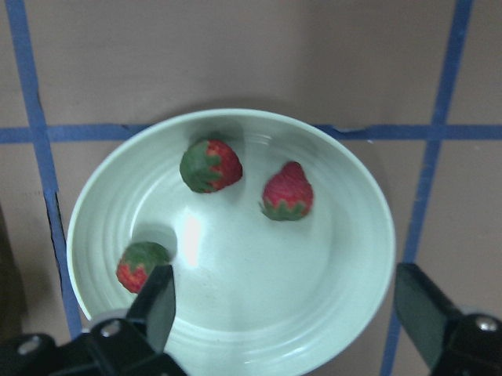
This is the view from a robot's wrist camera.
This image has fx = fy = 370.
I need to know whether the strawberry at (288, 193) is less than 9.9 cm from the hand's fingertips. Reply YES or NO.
YES
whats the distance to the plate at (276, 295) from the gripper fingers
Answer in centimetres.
9.5
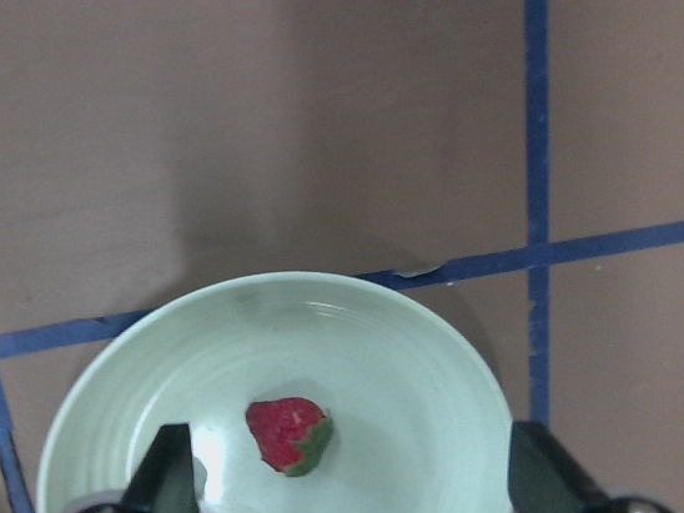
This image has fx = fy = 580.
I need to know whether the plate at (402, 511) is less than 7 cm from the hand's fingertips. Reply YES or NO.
NO
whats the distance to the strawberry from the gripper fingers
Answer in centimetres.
7.3
